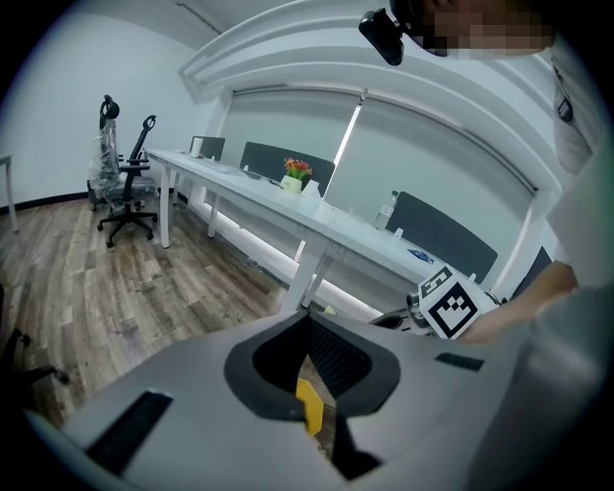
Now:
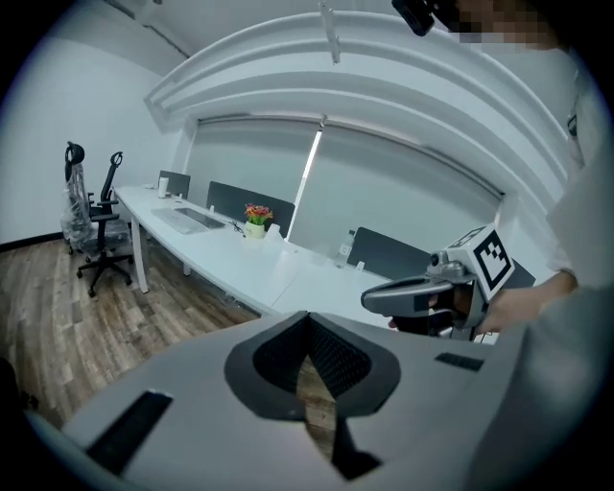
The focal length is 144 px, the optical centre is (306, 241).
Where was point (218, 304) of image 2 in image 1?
[239, 266]
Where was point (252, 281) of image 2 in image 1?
[300, 207]
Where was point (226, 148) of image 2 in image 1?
[262, 116]
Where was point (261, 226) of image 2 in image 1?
[299, 181]
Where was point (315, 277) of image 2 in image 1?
[359, 226]
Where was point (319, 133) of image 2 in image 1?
[359, 107]
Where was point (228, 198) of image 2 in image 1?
[265, 156]
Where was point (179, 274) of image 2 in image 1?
[203, 235]
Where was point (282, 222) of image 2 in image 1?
[321, 180]
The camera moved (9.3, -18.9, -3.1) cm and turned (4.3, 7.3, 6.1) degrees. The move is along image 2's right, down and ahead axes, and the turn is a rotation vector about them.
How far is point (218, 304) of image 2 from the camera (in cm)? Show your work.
Same point in image 1: (239, 266)
Lens distortion: too large to triangulate
Depth ≈ 112.0 cm
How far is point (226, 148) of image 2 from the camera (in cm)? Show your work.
Same point in image 1: (262, 116)
Lens distortion: too large to triangulate
Depth ≈ 130.5 cm
